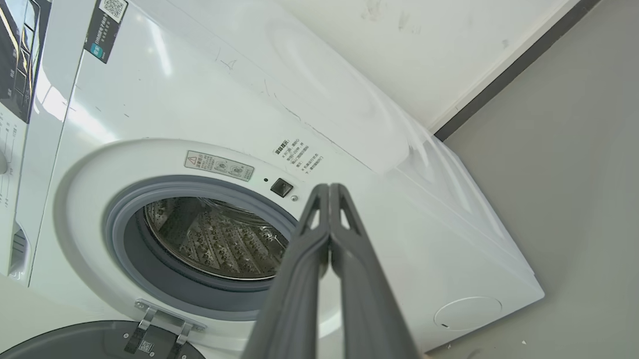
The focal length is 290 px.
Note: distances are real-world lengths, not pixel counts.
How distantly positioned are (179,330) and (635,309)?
772 mm

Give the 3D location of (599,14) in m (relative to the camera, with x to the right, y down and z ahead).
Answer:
(0.727, -0.429, 0.685)

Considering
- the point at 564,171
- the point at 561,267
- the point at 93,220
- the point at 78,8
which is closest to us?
the point at 78,8

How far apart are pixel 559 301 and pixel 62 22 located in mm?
763

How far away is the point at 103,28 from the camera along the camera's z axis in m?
0.261

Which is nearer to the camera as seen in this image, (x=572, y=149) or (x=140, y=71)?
(x=140, y=71)

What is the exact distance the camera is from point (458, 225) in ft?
1.340

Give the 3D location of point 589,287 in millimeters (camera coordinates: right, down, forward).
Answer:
(434, 175, 435)

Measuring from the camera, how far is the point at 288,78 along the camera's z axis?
1.200ft

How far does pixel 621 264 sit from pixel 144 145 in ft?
2.308

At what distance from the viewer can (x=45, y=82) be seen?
298mm

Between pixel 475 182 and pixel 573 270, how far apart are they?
341mm

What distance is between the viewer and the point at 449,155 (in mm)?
840

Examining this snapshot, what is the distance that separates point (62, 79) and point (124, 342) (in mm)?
462

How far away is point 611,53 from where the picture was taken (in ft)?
1.981

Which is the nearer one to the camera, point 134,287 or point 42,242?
point 42,242

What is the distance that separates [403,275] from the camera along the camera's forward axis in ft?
1.441

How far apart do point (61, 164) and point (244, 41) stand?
27.7cm

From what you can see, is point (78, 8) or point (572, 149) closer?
point (78, 8)

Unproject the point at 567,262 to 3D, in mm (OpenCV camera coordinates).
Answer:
(435, 146, 481)

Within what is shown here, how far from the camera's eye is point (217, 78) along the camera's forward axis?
0.919 ft

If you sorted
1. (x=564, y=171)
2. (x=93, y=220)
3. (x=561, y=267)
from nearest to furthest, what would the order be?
(x=93, y=220) < (x=561, y=267) < (x=564, y=171)

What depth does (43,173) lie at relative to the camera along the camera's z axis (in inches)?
14.44
